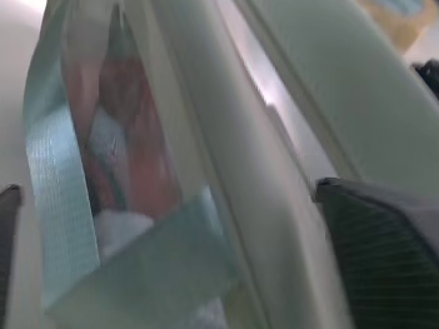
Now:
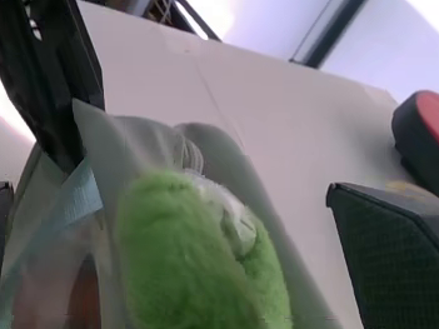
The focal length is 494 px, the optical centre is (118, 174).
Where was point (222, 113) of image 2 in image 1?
out of view
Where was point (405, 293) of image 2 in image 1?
on the gripper
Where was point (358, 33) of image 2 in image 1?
out of view
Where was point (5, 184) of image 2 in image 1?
on the gripper
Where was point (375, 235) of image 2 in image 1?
on the gripper
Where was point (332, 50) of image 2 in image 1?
out of view
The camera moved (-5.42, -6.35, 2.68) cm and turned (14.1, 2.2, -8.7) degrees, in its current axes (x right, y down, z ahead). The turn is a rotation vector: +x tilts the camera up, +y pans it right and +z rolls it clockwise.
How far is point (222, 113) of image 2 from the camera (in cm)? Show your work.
Same point in image 1: out of view, so can't triangulate
Depth ≈ 54.6 cm
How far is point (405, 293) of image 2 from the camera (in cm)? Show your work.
Same point in image 1: it moves with the camera, so can't triangulate
Depth ≈ 7.5 cm
